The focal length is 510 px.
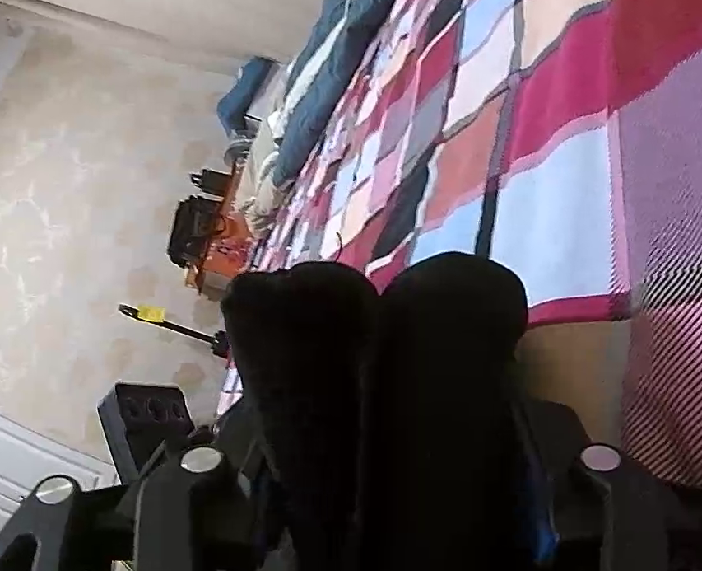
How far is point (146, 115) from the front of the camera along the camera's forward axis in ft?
7.45

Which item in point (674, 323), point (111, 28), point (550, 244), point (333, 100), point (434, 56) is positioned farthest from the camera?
point (111, 28)

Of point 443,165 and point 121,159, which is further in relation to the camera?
point 121,159

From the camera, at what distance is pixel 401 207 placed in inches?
11.36

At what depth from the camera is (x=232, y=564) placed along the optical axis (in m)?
0.07

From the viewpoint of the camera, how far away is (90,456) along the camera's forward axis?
6.423 feet

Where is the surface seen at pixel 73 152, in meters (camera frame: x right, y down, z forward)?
(-1.380, -0.611, 2.165)

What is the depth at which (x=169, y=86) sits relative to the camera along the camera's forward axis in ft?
7.57

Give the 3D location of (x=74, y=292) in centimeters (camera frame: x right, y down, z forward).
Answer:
(-127.1, 5.8, 208.3)

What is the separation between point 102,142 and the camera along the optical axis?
2203mm

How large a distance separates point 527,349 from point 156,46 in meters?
2.44

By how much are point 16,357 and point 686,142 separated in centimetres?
250.2

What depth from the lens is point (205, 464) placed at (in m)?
0.08

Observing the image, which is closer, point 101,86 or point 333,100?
point 333,100

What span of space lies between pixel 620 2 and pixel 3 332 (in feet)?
8.31

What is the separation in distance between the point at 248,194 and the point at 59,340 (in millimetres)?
1292

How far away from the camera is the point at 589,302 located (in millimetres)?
112

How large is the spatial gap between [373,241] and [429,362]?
0.766 ft

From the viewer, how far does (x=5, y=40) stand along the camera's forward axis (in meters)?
2.13

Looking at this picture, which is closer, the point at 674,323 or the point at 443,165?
the point at 674,323

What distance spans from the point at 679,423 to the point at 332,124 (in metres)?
0.81

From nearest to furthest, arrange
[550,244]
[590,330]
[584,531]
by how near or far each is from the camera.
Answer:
[584,531] → [590,330] → [550,244]

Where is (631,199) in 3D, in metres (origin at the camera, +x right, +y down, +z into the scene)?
(0.066, -0.019, 0.106)
